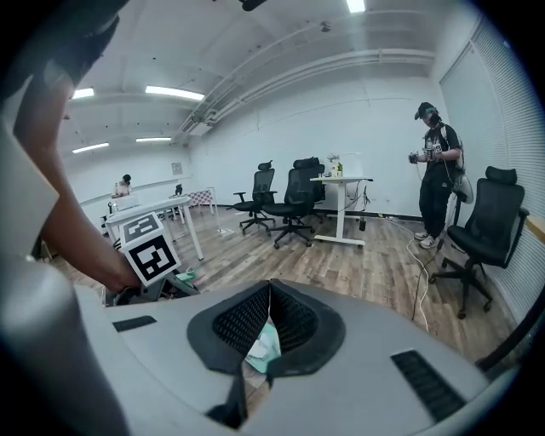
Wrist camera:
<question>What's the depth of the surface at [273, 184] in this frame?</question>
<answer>Roughly 307.2cm</answer>
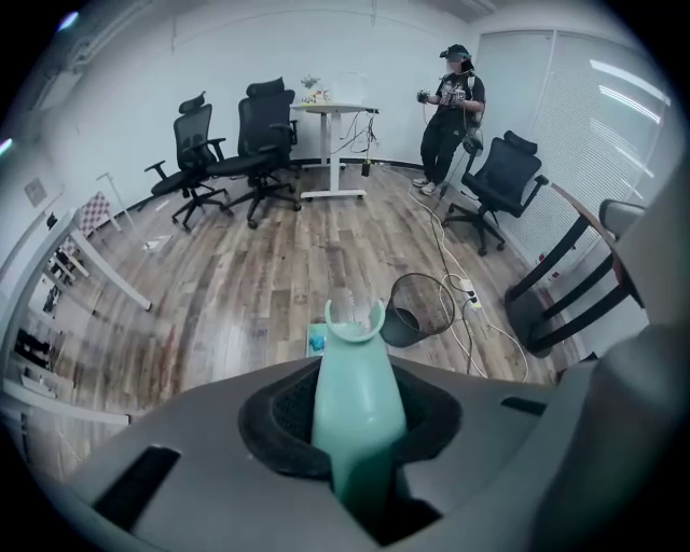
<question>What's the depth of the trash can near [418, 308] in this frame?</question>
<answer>Roughly 69.8cm</answer>
